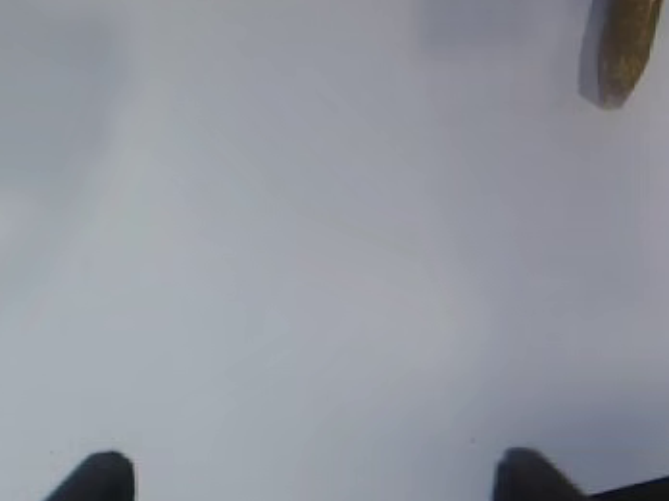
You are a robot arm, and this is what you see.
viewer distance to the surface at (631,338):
12.0 inches.
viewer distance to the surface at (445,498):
11.9 inches.
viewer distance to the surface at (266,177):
10.6 inches.
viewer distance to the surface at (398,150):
10.9 inches.
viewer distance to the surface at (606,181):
11.5 inches.
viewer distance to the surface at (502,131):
11.1 inches.
